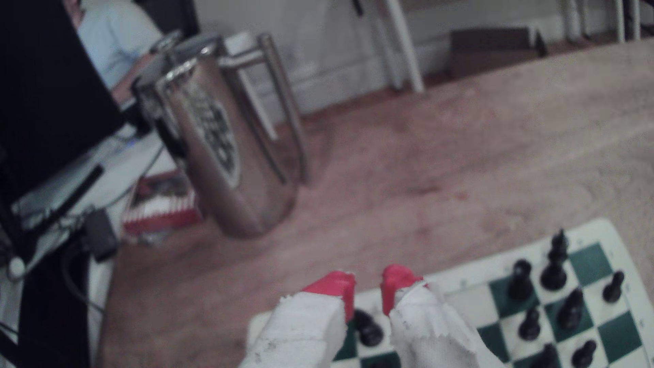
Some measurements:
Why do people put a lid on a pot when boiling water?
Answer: A lid keeps the heat in, so the water boils faster.
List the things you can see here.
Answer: Metal jug, chessboard, black chess pieces, wooden table, gripper fingers, cables, part of a person
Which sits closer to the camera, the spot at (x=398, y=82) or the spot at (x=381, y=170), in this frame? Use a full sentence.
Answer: Weighing the spot at (x=398, y=82) against the spot at (x=381, y=170) for camera distance, the nearer is the spot at (x=381, y=170).
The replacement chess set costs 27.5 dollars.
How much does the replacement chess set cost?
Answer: 27.5 dollars
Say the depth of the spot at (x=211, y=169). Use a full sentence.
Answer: The distance from the camera to the spot at (x=211, y=169) comes out to 38.2 cm.
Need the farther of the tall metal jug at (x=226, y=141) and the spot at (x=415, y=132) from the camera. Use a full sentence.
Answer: In this photo, of the tall metal jug at (x=226, y=141) and the spot at (x=415, y=132), the more distant one is the spot at (x=415, y=132).
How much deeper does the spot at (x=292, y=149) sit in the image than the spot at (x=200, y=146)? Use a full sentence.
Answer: The extra depth of the spot at (x=292, y=149) over the spot at (x=200, y=146) is 17.0 cm.
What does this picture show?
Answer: A gripper with red-tipped white fingers reaches over a green and white chessboard with black pieces on a wooden table, near a shiny metal jug.
